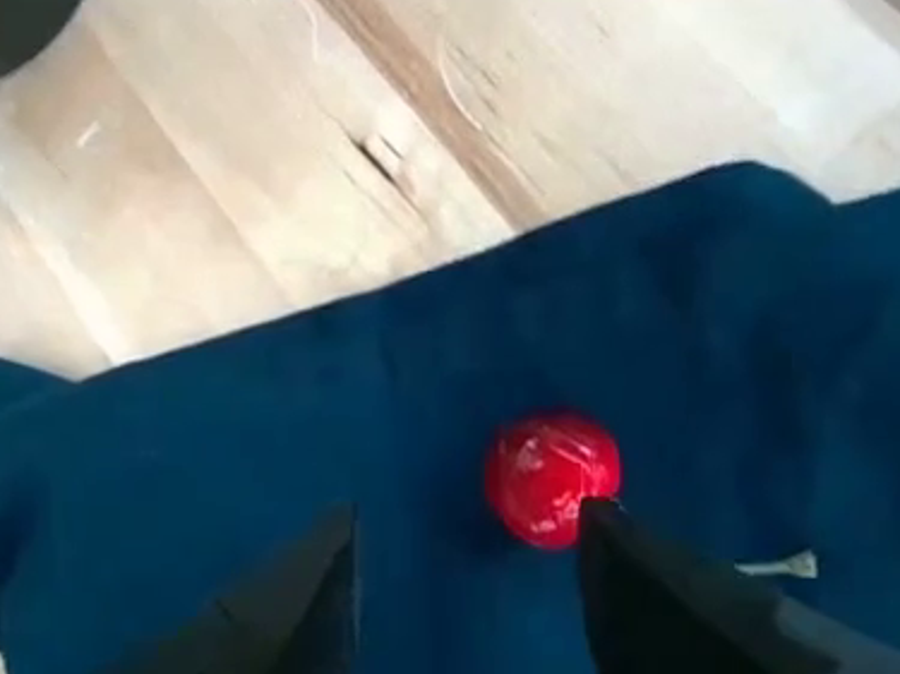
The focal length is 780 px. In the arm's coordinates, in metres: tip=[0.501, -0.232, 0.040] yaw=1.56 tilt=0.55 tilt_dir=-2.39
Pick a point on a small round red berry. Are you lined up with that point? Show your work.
Small round red berry: pixel (550, 478)
Where the gripper would land: (517, 511)
Gap right in the picture ≈ 0.006 m
Gap up in the picture ≈ 0.006 m
Picture right, in the arm's axes = (cos(yaw), sin(yaw)) = (cos(1.56), sin(1.56)) = (0.011, 1.000)
Picture up, in the arm's axes = (-sin(yaw), cos(yaw)) = (-1.000, 0.011)
Move = gap right · picture right + gap up · picture up = 0.006 · (0.011, 1.000) + 0.006 · (-1.000, 0.011) = (-0.006, 0.006) m
Target = tip + move = (0.501, -0.232) + (-0.006, 0.006) = (0.495, -0.226) m
Distance to move = √((-0.006)² + 0.006²) = 0.008 m
Lined up (within 0.02 m)? 0.008 < 0.02, so yes
